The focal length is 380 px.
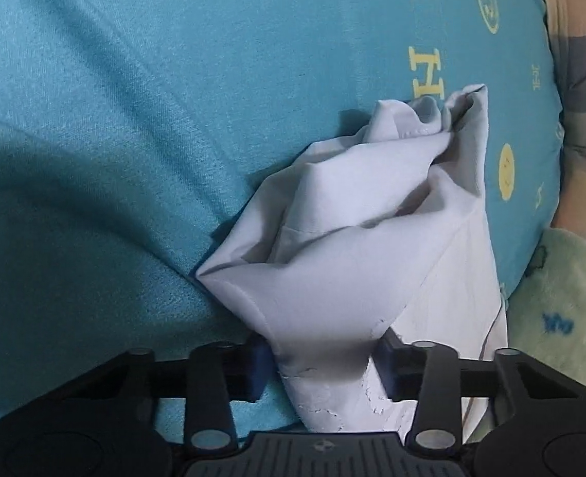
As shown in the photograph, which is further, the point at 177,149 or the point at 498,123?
the point at 498,123

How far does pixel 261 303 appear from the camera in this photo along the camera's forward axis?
5.14 inches

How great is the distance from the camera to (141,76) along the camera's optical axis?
0.130 meters

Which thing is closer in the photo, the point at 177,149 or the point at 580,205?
the point at 177,149

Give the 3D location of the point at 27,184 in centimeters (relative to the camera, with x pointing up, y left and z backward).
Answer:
(1.8, 9.3, -10.9)

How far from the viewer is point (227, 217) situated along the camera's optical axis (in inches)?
6.34

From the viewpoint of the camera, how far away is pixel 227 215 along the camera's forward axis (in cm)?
16.1

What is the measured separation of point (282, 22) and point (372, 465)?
0.189 metres

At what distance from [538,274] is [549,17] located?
48.5 cm

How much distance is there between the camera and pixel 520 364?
3.23 inches

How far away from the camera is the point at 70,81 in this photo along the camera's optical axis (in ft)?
0.370

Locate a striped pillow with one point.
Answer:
[584,82]

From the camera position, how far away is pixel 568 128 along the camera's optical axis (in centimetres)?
63.0

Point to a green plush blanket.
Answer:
(563, 304)

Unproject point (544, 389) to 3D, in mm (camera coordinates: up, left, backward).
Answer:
(-37, -59, -73)

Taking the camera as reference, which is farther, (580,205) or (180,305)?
(580,205)

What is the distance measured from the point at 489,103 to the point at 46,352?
0.430 meters

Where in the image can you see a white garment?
(372, 227)

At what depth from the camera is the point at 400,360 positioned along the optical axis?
0.102m

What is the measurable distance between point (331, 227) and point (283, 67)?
0.091 m
